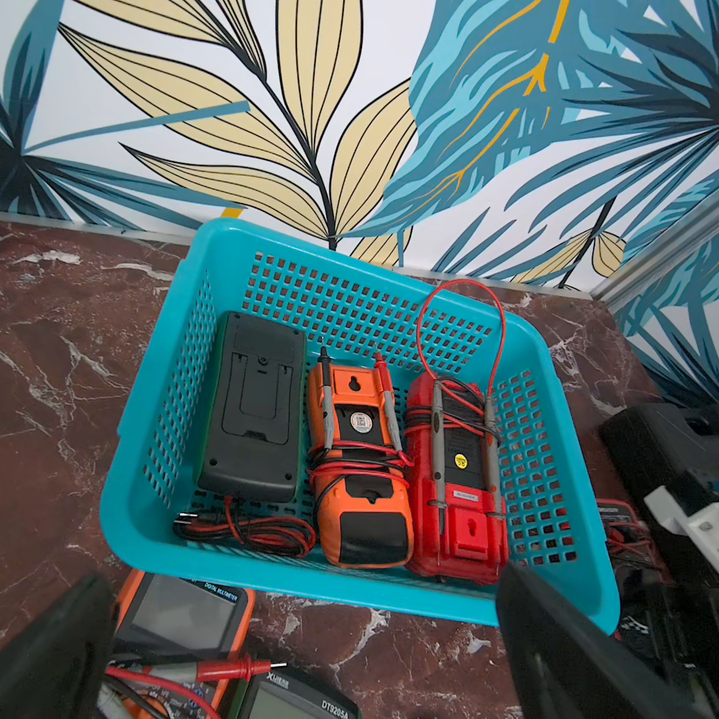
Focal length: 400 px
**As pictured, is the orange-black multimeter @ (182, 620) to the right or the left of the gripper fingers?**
left

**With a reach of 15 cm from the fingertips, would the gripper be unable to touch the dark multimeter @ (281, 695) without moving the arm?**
Yes

